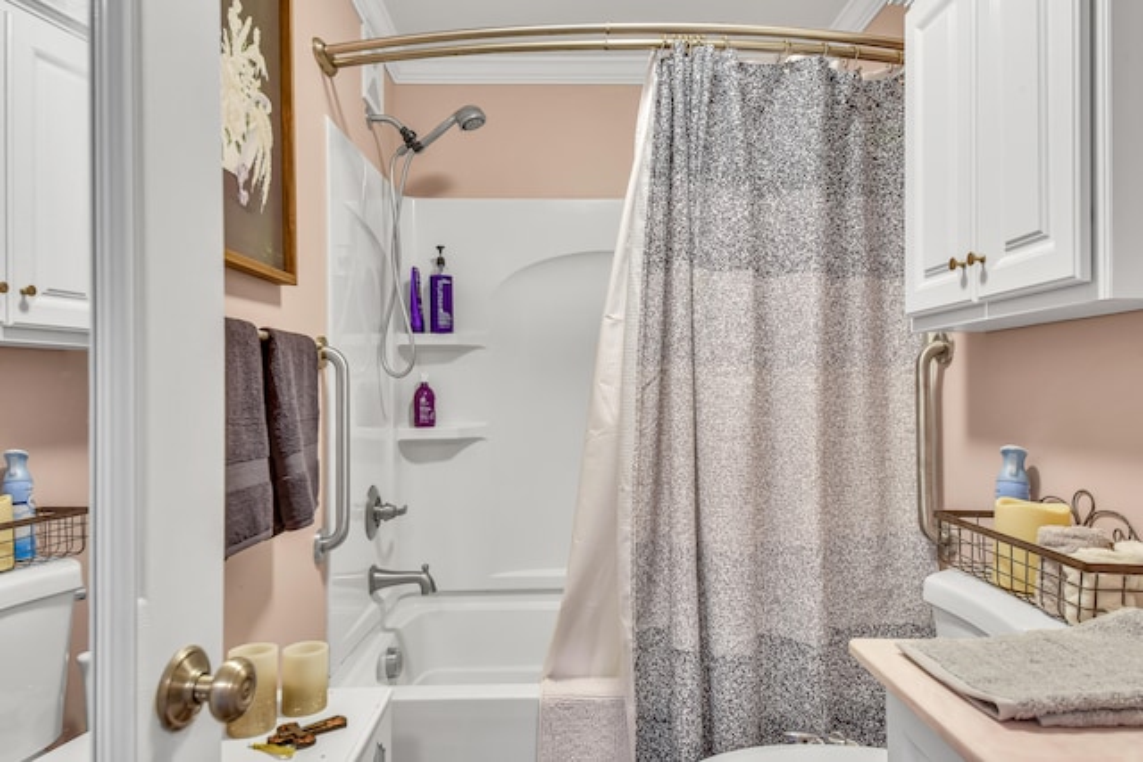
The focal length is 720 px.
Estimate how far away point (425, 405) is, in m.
2.852
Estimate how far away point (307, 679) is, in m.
1.307
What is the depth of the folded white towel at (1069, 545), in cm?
118.6
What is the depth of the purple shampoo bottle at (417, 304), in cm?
282.8
